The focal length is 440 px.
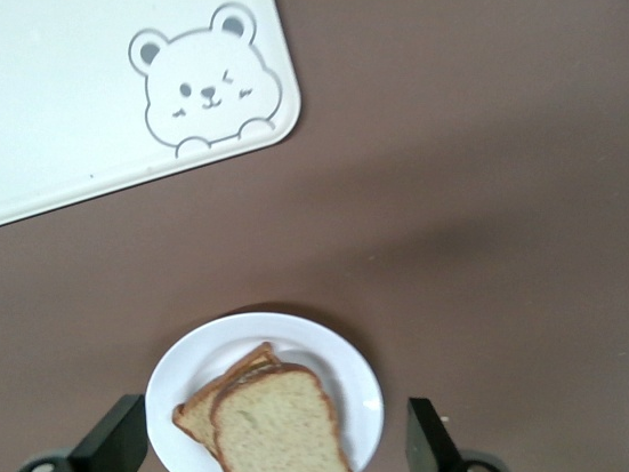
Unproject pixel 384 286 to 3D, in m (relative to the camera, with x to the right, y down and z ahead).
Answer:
(0.066, 0.048, 0.419)

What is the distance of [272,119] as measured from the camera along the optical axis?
14.68 inches

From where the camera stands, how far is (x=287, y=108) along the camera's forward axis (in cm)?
37.1

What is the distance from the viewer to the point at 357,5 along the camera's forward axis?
1.172 ft

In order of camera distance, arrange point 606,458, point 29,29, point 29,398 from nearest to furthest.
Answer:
1. point 29,29
2. point 29,398
3. point 606,458

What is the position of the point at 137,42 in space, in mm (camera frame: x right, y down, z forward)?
(-143, -155, 356)

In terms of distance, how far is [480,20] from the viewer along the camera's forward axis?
1.188 ft

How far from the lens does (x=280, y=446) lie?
38.9 centimetres

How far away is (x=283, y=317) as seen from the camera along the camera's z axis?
389 millimetres

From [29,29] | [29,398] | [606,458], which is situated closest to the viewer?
[29,29]

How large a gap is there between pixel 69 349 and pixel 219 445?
18.2 cm

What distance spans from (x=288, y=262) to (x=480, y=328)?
20.0cm

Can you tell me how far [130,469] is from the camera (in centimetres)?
13.5

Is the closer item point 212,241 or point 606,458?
point 212,241

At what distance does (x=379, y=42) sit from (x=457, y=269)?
21.2 cm

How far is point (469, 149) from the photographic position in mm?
388

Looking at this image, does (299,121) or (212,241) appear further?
(212,241)

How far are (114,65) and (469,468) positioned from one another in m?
0.378

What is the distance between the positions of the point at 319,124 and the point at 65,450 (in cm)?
42.2

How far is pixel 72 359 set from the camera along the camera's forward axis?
429 millimetres

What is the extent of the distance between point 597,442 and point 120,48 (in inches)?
23.86

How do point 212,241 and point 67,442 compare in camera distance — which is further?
point 67,442

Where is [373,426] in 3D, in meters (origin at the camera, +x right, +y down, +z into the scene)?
(0.057, 0.184, 0.421)
